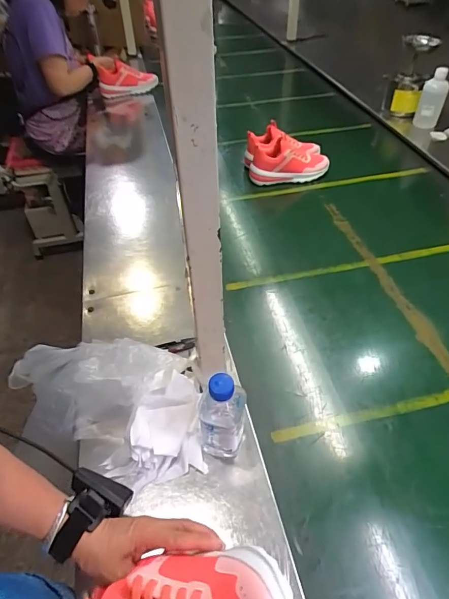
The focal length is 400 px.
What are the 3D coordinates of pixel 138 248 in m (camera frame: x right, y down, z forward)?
(-0.207, -0.123, 0.960)

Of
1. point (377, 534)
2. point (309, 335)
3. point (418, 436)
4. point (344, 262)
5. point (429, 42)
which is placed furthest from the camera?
point (429, 42)

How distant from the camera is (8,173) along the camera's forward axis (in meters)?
1.617

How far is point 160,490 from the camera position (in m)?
0.559

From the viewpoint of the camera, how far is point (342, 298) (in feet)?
2.735

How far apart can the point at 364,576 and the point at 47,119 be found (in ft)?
5.324

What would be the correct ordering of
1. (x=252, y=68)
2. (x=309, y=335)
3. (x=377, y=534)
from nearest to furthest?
(x=377, y=534) → (x=309, y=335) → (x=252, y=68)

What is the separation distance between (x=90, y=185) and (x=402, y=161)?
1015mm

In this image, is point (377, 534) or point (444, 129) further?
point (444, 129)

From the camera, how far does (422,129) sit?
129.1cm

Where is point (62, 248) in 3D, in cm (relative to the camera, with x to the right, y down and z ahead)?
(-76.5, -23.9, 188.0)

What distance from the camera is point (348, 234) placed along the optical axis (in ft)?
3.291

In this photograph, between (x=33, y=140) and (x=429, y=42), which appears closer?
(x=429, y=42)

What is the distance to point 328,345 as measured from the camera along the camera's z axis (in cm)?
76.0

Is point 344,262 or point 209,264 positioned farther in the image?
point 344,262

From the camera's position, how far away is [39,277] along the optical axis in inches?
72.73

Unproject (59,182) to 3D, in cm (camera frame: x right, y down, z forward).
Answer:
(-69.3, -49.1, 166.5)

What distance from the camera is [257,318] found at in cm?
80.5

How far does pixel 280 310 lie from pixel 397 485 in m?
0.368

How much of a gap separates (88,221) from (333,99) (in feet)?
3.574

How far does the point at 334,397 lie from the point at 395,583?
0.866 ft

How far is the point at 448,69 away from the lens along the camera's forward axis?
1197mm

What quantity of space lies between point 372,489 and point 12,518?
46.4cm
